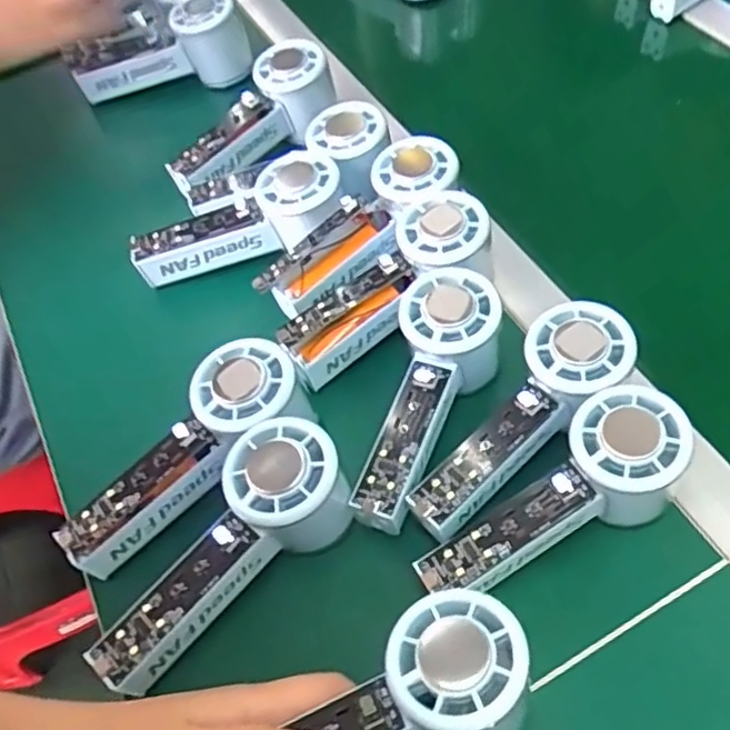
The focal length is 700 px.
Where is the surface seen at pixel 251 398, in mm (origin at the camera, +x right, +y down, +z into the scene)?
(-58, 18, 373)

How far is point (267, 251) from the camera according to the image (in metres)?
0.507

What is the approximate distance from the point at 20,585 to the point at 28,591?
0.062 feet

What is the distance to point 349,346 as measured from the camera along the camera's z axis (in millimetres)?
430

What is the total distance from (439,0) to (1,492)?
0.719 metres

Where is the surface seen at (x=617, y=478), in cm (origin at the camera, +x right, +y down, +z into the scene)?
(12.1, 5.4, 32.2)

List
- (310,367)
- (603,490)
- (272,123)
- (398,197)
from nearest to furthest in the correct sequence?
(603,490)
(310,367)
(398,197)
(272,123)

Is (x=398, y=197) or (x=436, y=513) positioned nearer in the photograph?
(x=436, y=513)

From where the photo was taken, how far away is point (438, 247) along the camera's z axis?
0.428 metres

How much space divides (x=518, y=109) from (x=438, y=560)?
733mm

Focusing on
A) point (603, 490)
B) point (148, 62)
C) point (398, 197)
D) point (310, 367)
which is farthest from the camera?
point (148, 62)

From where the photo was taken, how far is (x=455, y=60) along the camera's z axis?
2.775 feet

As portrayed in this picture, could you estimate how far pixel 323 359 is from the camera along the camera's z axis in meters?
0.425

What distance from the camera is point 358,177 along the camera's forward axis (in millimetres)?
497

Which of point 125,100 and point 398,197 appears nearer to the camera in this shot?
point 398,197

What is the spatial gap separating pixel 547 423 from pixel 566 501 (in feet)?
0.173

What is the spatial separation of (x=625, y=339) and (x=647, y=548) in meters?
0.112

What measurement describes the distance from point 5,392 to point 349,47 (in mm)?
581

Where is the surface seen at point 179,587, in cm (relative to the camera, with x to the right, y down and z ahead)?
(-8.9, 10.8, 34.1)

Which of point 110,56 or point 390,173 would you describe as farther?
point 110,56

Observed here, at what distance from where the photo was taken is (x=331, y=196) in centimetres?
46.7

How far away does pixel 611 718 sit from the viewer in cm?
66.6

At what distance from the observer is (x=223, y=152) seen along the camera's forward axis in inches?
21.72
